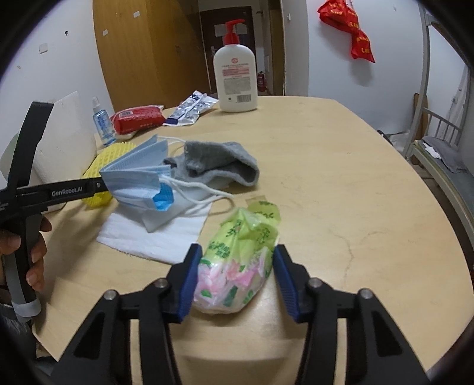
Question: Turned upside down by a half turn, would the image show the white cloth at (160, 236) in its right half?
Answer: Yes

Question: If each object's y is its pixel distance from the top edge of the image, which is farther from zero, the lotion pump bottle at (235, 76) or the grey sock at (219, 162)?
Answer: The grey sock

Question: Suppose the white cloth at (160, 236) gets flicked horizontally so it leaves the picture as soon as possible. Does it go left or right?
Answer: Left

